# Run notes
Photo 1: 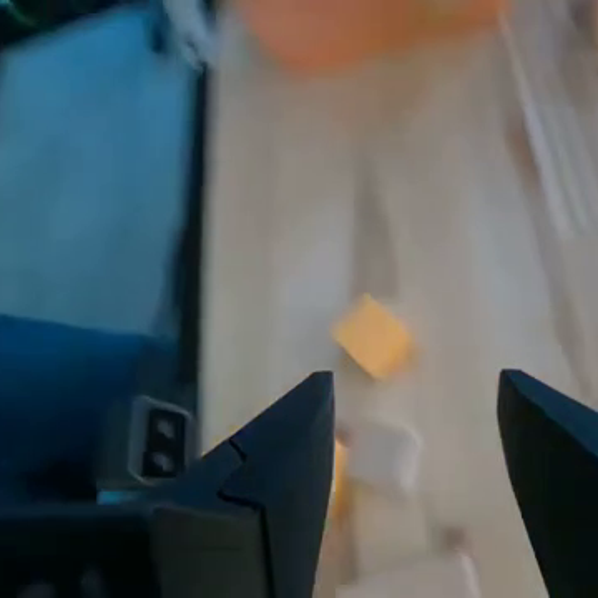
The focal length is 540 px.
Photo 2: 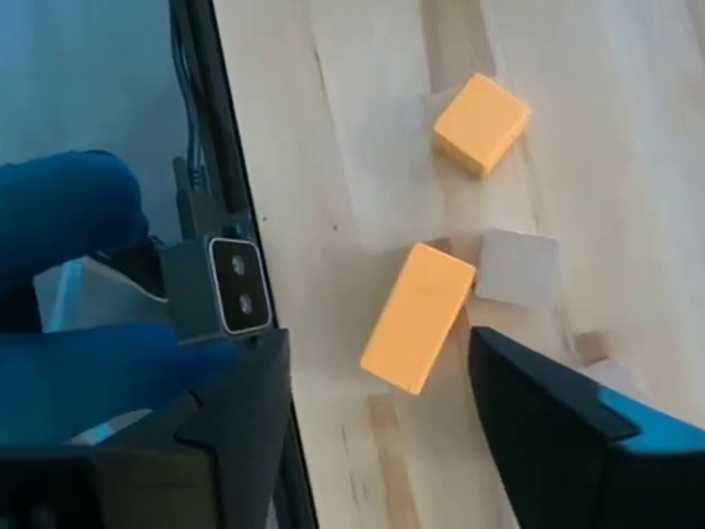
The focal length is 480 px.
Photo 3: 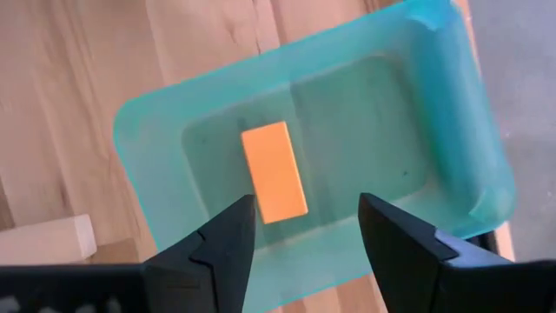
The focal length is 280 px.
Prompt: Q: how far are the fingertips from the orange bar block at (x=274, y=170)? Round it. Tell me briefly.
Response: Distance from the claw tips to the orange bar block at (x=274, y=170) is estimated at 7cm.

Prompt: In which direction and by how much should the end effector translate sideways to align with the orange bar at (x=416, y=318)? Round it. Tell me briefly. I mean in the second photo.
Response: The off-center distance of the orange bar at (x=416, y=318) from the gripper centerline is 2cm right.

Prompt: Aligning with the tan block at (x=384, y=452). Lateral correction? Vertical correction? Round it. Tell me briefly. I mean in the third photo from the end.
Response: You point straight at the tan block at (x=384, y=452) after moving 1cm left and 10cm down.

